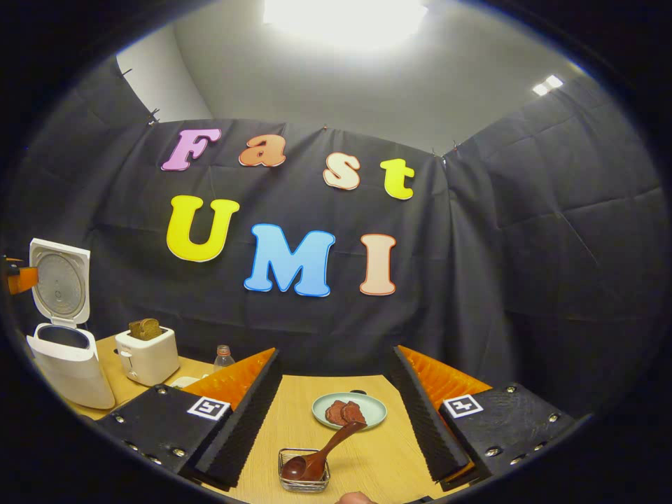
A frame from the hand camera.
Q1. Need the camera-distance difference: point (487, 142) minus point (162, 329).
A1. Point (487, 142) sits 32.7 cm further back.

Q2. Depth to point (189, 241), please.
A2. Its depth is about 83.2 cm.

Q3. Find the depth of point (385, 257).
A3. 99.5 cm or so.

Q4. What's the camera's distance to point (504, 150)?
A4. It's 75.0 cm away.

